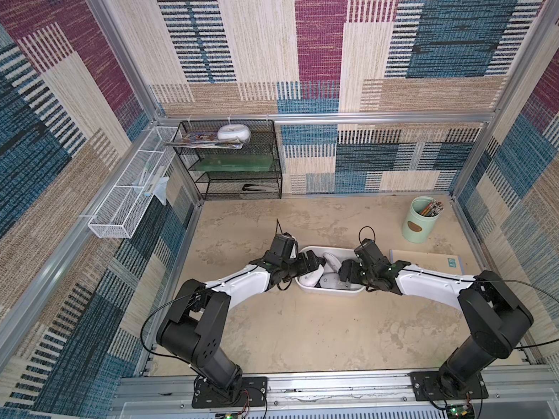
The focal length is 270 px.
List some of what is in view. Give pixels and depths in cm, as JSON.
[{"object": "black stapler bottom shelf", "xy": [257, 188], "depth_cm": 111.2}, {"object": "black wire shelf rack", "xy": [218, 177], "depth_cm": 117.1}, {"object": "mint green pencil cup", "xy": [417, 227], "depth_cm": 99.4}, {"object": "bundle of pencils", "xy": [434, 208], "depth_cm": 94.0}]
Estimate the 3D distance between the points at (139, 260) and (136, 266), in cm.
2.1
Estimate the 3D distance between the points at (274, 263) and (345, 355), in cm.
36.2
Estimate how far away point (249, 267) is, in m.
0.649
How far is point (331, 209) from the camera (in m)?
1.191
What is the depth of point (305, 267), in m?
0.824
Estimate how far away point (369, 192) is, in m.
1.271
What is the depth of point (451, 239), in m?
1.071
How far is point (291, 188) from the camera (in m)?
1.229
